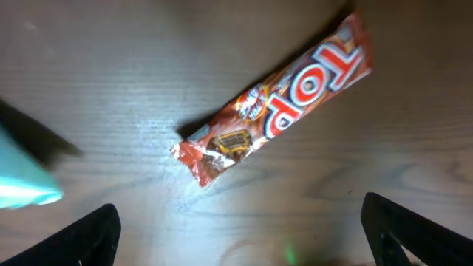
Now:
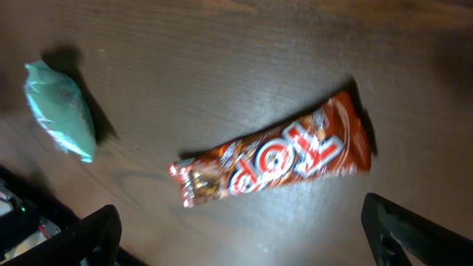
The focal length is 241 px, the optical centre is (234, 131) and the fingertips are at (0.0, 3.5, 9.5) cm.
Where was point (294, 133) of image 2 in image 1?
[327, 53]
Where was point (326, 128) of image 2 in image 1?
[351, 40]
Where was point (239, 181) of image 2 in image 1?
[276, 121]
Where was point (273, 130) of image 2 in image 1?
[299, 59]
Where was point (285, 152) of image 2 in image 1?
[321, 74]
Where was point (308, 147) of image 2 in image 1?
[339, 62]
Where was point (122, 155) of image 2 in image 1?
[92, 174]
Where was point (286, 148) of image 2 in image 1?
[321, 70]
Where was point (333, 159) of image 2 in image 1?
[358, 65]
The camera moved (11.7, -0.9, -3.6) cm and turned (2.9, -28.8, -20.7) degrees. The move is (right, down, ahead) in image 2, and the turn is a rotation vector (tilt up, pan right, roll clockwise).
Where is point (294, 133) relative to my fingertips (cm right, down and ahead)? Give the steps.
In image 1: (327, 53)
Lens distortion: small
Without the rotation = (327, 53) rotated by (-2.9, 28.8, 20.7) degrees = (550, 116)
Shift in x = 550 - 294 = 256 px
Pixels from centre = 550 - 234 = 316 px
Depth = (focal length * move right - pixels from centre * move ahead) / shift = (241 * 11.7 - 316 * (-3.6)) / 256 = (2819.7 - (-1137.6)) / 256 = 3957.3 / 256 = 15.5 cm
Right of the camera = (x - centre x) * depth / focal length = (294 - 234) * 15.5 / 241 = 3.9 cm
Down from the camera = (y - centre y) * depth / focal length = (133 - 131) * 15.5 / 241 = 0.1 cm
Offset = (right, down, depth) - fingertips = (3.9, 0.1, 15.5) - (0.0, 3.5, 9.5) = (3.9, -3.4, 6.0) cm
Would closing now pinch that exact spot? no
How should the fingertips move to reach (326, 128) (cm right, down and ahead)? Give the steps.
In image 1: (351, 40)
Lens distortion: small
Without the rotation = (351, 40) rotated by (-2.9, 28.8, 20.7) degrees = (614, 108)
Shift in x = 614 - 326 = 288 px
Pixels from centre = 614 - 234 = 380 px
Depth = (focal length * move right - pixels from centre * move ahead) / shift = (241 * 11.7 - 380 * (-3.6)) / 288 = (2819.7 - (-1368)) / 288 = 4187.7 / 288 = 14.5 cm
Right of the camera = (x - centre x) * depth / focal length = (326 - 234) * 14.5 / 241 = 5.5 cm
Down from the camera = (y - centre y) * depth / focal length = (128 - 131) * 14.5 / 241 = -0.2 cm
Offset = (right, down, depth) - fingertips = (5.5, -0.2, 14.5) - (0.0, 3.5, 9.5) = (5.5, -3.7, 5.0) cm
Would closing now pinch that exact spot? no
